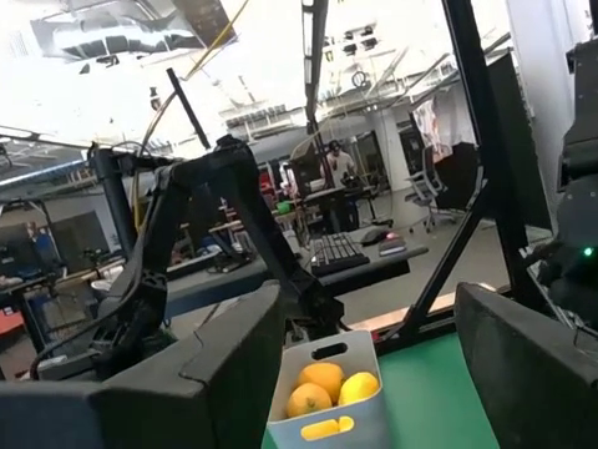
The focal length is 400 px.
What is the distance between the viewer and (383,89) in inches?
189.03

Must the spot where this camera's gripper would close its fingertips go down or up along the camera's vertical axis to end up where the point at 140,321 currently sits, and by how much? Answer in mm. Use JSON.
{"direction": "down", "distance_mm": 91}

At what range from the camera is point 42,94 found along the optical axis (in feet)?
12.871

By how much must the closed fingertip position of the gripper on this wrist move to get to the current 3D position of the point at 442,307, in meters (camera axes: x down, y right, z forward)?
(0.137, 0.253, 0.632)

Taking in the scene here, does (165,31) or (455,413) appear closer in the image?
(455,413)

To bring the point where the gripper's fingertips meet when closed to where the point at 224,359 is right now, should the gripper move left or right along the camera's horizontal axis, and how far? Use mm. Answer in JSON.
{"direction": "left", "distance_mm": 32}

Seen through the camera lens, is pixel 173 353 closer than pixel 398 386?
Yes

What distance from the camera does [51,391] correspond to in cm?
3.7

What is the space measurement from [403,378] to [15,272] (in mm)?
4223

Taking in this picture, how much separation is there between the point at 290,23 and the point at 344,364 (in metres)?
4.181

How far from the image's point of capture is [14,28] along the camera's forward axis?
3.363m

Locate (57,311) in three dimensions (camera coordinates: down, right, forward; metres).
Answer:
(0.933, -2.575, 4.539)

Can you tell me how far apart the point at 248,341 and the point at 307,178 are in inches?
163.67

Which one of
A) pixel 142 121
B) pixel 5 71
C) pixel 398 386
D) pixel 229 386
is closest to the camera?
pixel 229 386

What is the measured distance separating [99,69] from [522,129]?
387.0 cm

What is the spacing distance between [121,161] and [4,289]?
352.7 centimetres

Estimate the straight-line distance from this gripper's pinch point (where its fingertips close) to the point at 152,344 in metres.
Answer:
0.438

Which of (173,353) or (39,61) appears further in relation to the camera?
(39,61)

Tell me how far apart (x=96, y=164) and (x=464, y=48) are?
2.985 feet

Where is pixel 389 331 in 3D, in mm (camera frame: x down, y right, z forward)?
(196, 167, 728)

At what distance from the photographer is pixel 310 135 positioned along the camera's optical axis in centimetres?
477.6

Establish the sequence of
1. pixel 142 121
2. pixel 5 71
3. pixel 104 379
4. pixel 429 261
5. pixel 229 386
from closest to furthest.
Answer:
pixel 229 386
pixel 104 379
pixel 429 261
pixel 5 71
pixel 142 121

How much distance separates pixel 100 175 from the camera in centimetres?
108.1

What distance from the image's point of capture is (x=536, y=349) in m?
0.066

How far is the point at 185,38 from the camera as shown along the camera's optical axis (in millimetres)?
3804

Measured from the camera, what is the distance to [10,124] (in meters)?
4.019

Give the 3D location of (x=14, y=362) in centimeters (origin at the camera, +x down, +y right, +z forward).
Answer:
(137.7, -282.6, 424.4)
